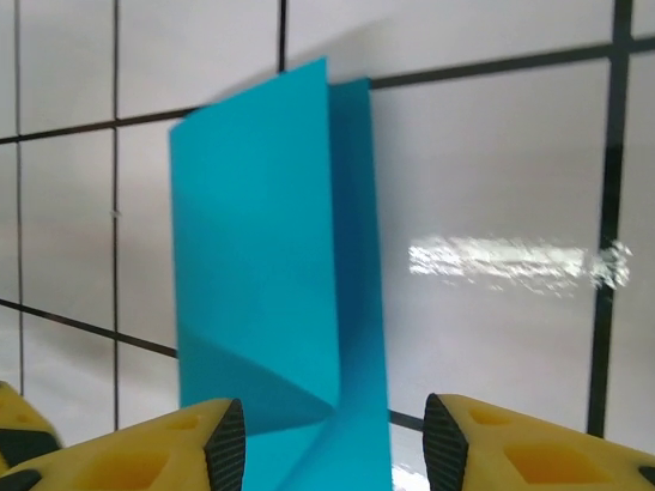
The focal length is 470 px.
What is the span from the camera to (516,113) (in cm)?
12.0

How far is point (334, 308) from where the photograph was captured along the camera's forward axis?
137mm

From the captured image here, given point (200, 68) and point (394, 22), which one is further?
point (200, 68)

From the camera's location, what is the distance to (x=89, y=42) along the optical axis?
0.227 m

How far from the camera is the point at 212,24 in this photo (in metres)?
0.180

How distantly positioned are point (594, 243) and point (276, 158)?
0.091 meters

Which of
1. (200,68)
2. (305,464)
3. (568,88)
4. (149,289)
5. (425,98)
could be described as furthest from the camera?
(149,289)

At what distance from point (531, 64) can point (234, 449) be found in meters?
0.112

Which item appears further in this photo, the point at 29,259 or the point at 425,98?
the point at 29,259

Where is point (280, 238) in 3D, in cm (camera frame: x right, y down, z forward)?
(-1.5, -0.2, 14.9)

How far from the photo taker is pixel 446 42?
5.09 inches

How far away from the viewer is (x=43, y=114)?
0.836 feet

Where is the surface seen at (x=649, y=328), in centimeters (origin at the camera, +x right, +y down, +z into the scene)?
(7.3, 1.9, 10.6)

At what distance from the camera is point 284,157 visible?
0.146m

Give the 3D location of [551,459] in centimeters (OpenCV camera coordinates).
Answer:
(3.3, 3.1, 6.9)

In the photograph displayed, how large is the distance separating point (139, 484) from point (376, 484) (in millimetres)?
96

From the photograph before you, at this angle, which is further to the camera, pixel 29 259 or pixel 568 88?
pixel 29 259

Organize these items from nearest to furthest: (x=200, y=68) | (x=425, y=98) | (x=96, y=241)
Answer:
1. (x=425, y=98)
2. (x=200, y=68)
3. (x=96, y=241)

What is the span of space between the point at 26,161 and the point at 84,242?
75 mm

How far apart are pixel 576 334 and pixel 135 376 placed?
184mm

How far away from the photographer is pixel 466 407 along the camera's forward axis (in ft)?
0.267

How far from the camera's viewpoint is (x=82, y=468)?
0.210ft

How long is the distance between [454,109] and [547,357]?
69 mm
